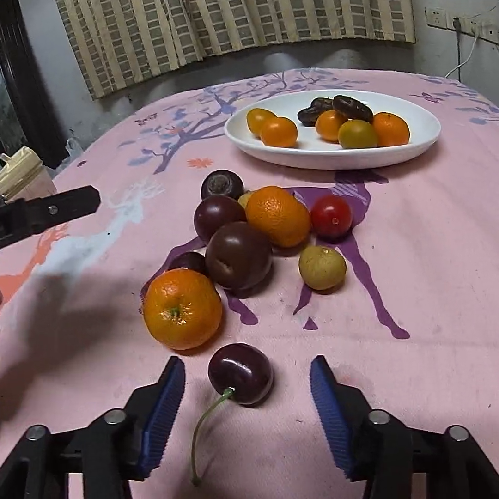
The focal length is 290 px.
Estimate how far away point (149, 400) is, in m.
0.086
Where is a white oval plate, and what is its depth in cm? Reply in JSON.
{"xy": [422, 128], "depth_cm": 24.7}
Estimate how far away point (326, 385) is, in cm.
9.5
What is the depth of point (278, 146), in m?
0.264
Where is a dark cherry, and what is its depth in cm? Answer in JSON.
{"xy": [241, 373], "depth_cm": 11.8}
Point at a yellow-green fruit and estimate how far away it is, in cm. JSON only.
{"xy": [322, 267], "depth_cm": 15.0}
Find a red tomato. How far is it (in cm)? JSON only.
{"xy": [331, 215], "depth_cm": 17.2}
